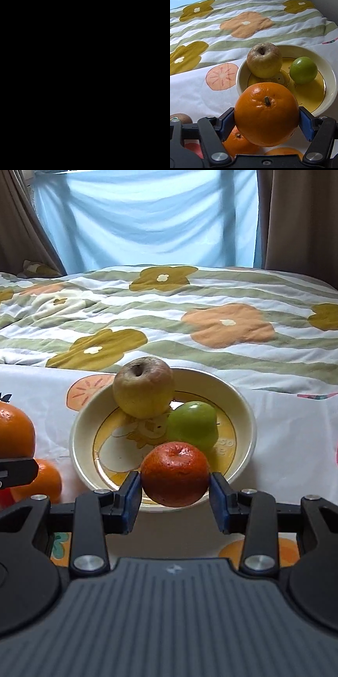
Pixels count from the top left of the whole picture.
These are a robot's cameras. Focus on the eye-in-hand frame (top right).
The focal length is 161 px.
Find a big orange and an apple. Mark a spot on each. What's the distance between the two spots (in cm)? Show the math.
Big orange: pixel (267, 114), depth ~ 11.8 cm
Apple: pixel (264, 59), depth ~ 29.7 cm
Offset across the image ~ 5.7 cm
Depth offset = 29.7 - 11.8 = 17.9 cm
Total distance = sqrt(offset across the image**2 + depth offset**2) = sqrt(5.7**2 + 17.9**2) = 18.8 cm
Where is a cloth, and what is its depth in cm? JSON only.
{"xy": [188, 90], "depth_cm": 33.1}
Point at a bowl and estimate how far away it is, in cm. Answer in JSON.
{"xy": [331, 85], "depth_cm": 30.0}
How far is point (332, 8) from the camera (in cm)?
101.8
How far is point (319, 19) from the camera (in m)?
0.814
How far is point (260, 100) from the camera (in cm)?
12.4
